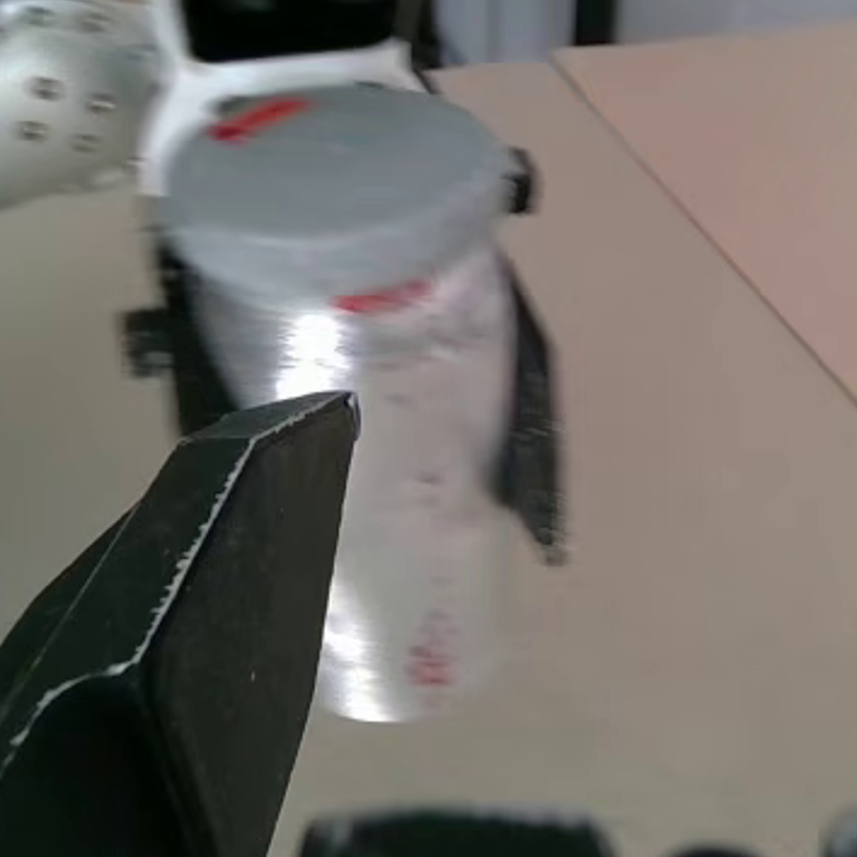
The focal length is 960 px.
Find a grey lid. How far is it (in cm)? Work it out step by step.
Position in the image: (320, 194)
Opposite edges: (161, 218), (509, 169)
Span in the image = sqrt((509 - 161)^2 + (218 - 169)^2) = 351 px
True span: about 4.9 cm
Depth = focal length * true span / span in the image = 960 * 4.9 / 351 = 13.4 cm
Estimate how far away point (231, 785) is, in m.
0.067
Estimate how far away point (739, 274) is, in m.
0.493
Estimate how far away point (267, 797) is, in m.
0.073
